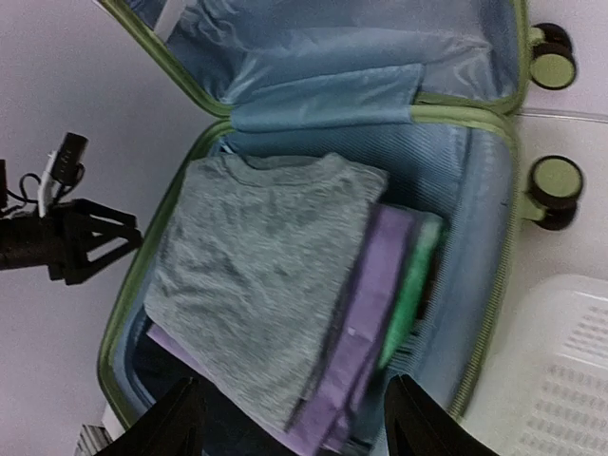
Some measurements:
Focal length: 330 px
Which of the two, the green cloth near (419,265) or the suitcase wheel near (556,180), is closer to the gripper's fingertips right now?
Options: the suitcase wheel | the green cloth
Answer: the green cloth
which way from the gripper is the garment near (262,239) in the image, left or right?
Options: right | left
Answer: left
